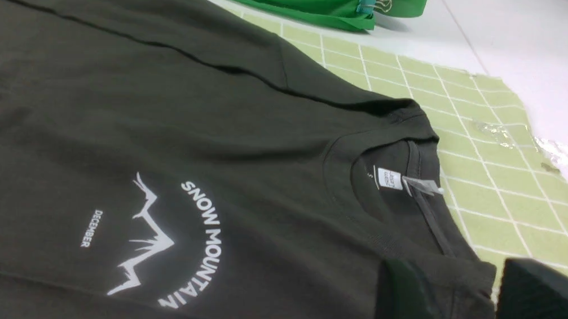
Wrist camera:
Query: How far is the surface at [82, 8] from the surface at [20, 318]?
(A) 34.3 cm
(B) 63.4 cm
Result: A
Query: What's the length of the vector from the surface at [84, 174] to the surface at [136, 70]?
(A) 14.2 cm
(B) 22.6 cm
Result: A
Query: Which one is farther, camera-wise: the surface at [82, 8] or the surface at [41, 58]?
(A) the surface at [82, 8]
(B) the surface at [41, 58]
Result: A
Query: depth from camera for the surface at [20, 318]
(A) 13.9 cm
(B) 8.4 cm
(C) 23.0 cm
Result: C
